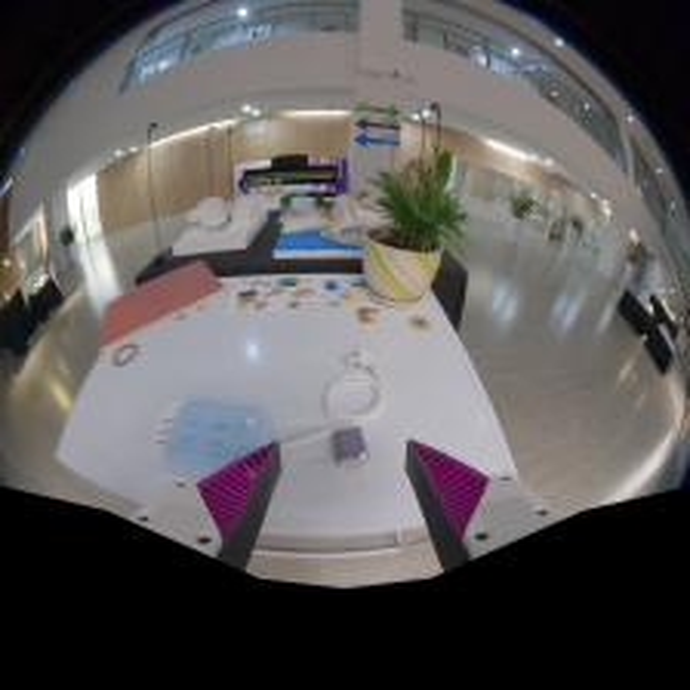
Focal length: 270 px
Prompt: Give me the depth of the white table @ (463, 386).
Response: Maybe 442 mm.

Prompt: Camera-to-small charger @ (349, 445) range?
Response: 327 mm, roughly.

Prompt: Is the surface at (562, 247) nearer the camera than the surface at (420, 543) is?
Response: No.

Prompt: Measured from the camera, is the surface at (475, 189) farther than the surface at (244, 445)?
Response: Yes.

